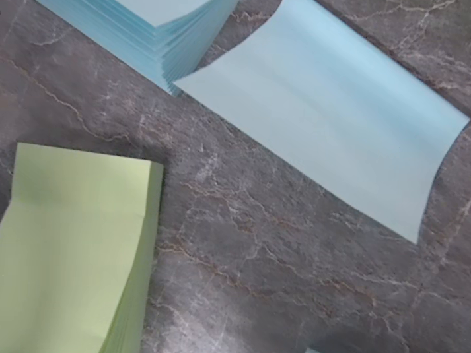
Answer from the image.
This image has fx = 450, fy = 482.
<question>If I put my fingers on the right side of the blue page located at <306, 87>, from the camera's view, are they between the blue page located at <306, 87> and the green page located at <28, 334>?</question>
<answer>no</answer>
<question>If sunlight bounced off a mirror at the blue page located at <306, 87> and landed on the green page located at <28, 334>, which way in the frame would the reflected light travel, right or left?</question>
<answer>left</answer>
